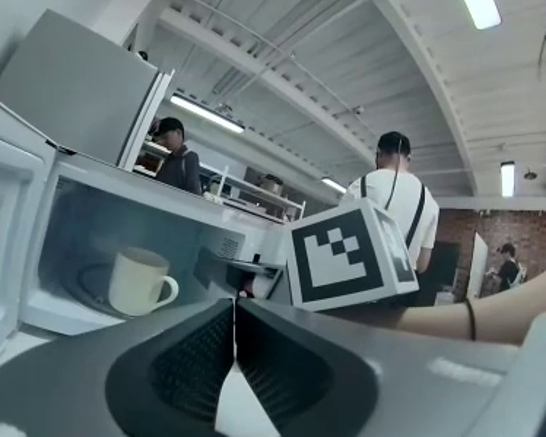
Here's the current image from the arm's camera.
1. Can you measure the cup located at (x=139, y=281) to the point at (x=95, y=170) in feet? Digits only.
0.5
2. Would you say the cup located at (x=139, y=281) or the point at (x=337, y=56) is farther from the camera?
point at (x=337, y=56)
3. is the point at (x=95, y=170) nearer to camera compared to the point at (x=438, y=179)
Return a boolean.
true
4. What's the depth of the point at (x=215, y=43) in this frame in feet? Digits only.
5.7
5. depth of the point at (x=305, y=141)
Give it in feet. Digits only.
11.3
6. Find the depth of the point at (x=256, y=135). Give it in feet. Digits only.
11.6
7. Let me know the depth of the point at (x=289, y=116). Give it in feet. Digits only.
9.5
